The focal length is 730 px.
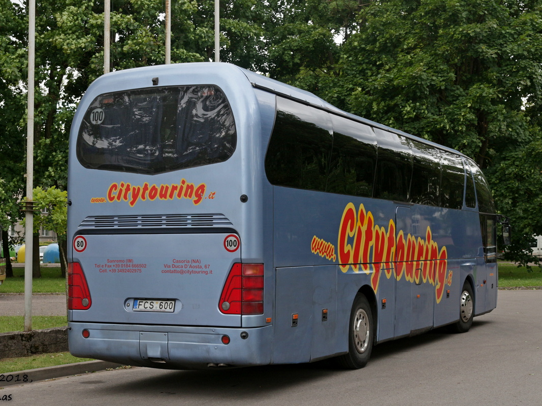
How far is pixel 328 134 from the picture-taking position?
9342 millimetres

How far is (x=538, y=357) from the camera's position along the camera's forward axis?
10811mm

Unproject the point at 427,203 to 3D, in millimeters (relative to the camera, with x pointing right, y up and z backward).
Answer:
(2753, -4, -12775)

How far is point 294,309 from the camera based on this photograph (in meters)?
8.33

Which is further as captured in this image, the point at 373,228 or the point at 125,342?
the point at 373,228

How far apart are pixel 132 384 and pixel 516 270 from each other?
37834mm

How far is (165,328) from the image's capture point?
7890mm

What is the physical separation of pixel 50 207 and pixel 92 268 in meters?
4.98

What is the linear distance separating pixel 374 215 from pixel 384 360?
2247 mm

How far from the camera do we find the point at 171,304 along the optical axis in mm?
7936

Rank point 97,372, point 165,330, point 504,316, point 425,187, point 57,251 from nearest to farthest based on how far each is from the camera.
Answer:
point 165,330 → point 97,372 → point 425,187 → point 504,316 → point 57,251

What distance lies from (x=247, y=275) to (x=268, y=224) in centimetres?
62

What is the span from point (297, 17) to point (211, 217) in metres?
32.0

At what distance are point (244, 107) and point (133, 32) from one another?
21671mm

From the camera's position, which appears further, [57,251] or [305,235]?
[57,251]

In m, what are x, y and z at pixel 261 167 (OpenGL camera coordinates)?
(-0.10, 0.38, -7.80)

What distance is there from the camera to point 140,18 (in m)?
28.1

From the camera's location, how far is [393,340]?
44.7 feet

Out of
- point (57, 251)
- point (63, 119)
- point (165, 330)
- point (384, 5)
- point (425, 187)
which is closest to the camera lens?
point (165, 330)

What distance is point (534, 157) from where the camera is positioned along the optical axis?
100 feet

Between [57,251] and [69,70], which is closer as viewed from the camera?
[69,70]

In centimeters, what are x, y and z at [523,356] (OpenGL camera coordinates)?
(381, -231, -1092)

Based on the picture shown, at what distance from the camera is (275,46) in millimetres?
35500
